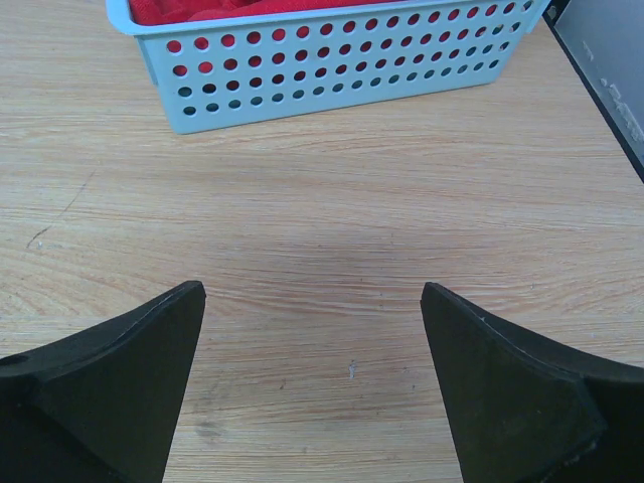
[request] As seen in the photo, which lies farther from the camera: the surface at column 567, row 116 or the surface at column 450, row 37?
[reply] the surface at column 567, row 116
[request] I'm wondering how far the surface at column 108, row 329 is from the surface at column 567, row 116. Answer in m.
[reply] about 0.365 meters
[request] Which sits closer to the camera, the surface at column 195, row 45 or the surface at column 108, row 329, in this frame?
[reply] the surface at column 108, row 329
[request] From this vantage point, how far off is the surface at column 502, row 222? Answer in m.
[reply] about 0.261 meters
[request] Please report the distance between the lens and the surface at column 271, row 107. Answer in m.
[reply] about 0.275 meters
